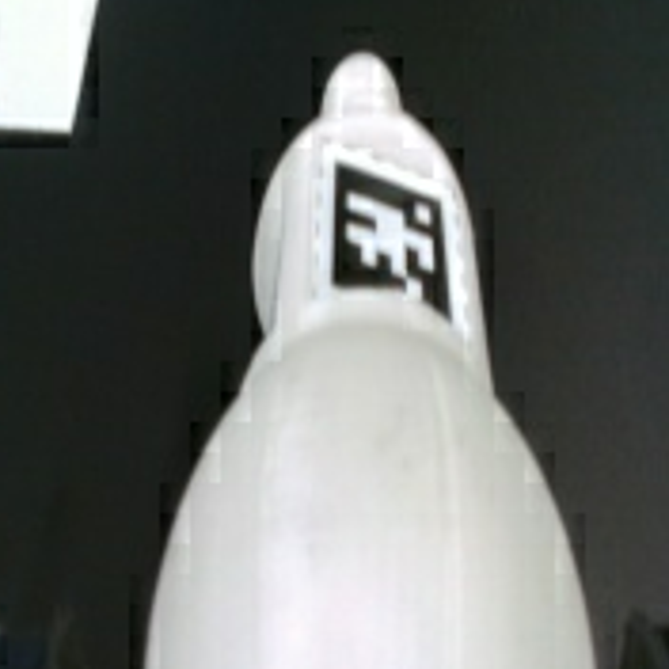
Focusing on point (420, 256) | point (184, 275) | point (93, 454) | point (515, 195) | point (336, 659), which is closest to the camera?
point (336, 659)

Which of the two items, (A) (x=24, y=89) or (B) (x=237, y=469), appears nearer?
(B) (x=237, y=469)

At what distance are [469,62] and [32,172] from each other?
0.422 feet

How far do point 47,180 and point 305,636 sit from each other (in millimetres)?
126

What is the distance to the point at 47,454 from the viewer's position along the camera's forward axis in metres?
0.128

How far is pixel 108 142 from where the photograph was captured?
0.537 feet

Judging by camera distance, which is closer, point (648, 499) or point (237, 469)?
point (237, 469)

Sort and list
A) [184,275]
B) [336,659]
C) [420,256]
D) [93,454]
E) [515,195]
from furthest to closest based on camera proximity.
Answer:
[515,195] → [184,275] → [93,454] → [420,256] → [336,659]

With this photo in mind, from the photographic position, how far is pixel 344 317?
0.084 m

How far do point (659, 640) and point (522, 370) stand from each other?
7.2 centimetres

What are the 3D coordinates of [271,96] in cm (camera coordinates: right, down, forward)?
(-1.8, -3.9, 17.7)

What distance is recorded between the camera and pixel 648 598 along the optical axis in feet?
0.423

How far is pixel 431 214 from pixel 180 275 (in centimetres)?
7.0

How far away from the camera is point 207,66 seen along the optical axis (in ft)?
0.587

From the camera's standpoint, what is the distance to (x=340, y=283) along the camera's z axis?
0.094 meters

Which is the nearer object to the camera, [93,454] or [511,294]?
[93,454]

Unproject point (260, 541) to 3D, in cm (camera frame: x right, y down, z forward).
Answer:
(-0.8, 1.3, 6.7)

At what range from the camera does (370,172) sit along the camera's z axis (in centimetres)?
10.8

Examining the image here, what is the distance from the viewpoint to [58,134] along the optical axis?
16.3 centimetres

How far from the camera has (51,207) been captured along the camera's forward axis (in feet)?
0.503

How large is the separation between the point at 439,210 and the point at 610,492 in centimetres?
6.2

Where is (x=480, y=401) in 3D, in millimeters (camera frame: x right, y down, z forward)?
(19, 5, 79)

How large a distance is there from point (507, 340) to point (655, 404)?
3.6 centimetres
